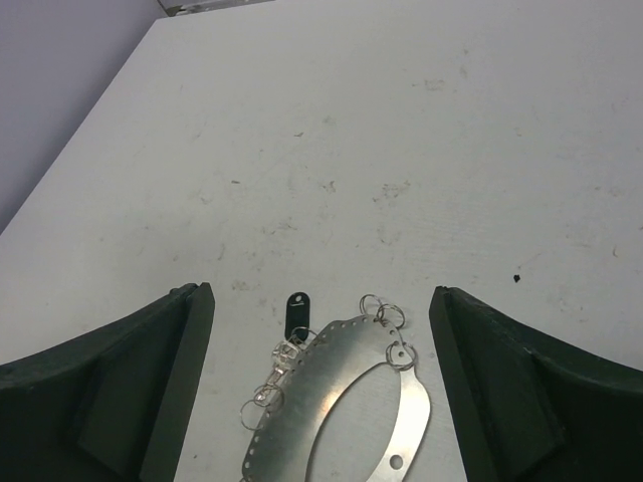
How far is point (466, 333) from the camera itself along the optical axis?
0.114 metres

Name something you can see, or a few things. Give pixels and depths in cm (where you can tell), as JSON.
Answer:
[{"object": "key", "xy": [298, 310], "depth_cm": 39.0}, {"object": "hoop", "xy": [339, 363]}]

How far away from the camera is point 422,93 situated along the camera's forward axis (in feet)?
1.543

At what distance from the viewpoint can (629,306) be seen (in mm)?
292

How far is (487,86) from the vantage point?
1.447ft

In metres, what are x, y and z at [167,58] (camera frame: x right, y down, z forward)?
(-0.263, -0.311, 0.743)

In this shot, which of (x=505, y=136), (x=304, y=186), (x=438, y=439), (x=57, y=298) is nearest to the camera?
(x=438, y=439)

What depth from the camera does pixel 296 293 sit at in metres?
0.400

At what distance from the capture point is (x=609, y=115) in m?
0.372

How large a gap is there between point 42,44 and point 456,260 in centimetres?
72.5

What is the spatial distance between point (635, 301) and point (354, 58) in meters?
0.413

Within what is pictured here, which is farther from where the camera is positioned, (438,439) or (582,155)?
(582,155)

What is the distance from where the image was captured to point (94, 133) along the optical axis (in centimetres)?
70.6

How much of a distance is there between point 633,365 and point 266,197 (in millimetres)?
356

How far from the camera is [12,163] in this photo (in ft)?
2.223

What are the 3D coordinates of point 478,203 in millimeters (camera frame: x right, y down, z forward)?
(137, -33, 377)

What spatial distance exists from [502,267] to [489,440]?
0.264 m

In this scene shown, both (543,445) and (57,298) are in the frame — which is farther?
(57,298)
